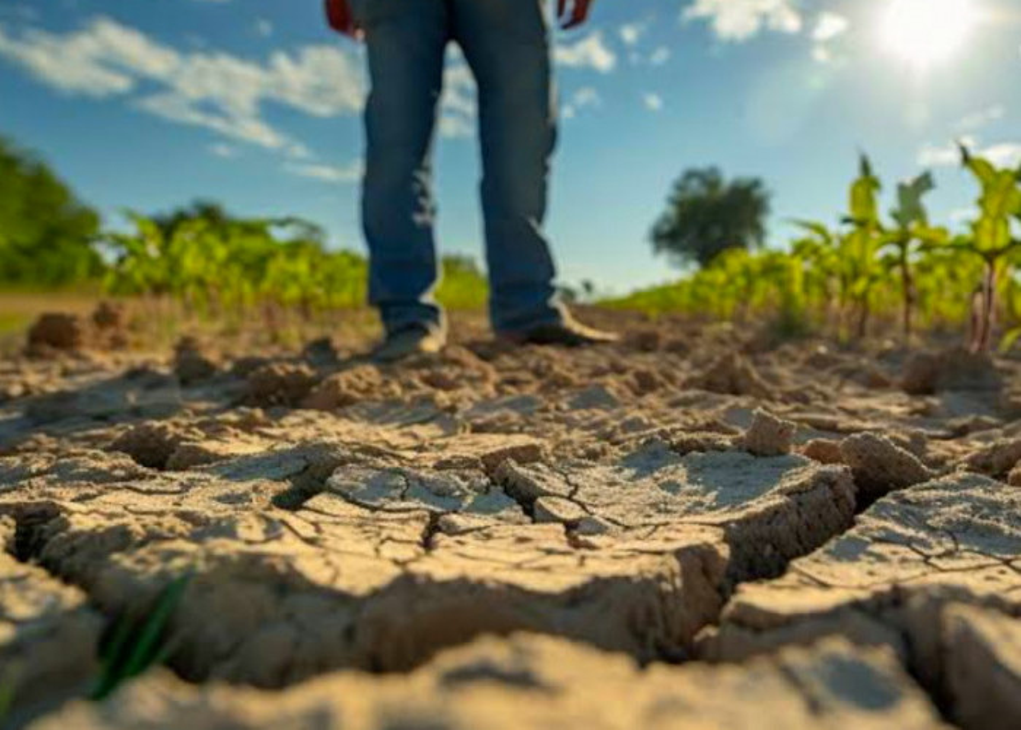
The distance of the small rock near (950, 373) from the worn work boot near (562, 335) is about 0.7 m.
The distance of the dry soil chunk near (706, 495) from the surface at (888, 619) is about 0.3 m.
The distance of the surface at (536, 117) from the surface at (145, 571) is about 1.4 m.
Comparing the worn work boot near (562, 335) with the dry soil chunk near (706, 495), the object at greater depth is the worn work boot.
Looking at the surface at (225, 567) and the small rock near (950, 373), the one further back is the small rock near (950, 373).
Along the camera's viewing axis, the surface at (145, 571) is 1.1 m out.
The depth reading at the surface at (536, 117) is 2.3 m.
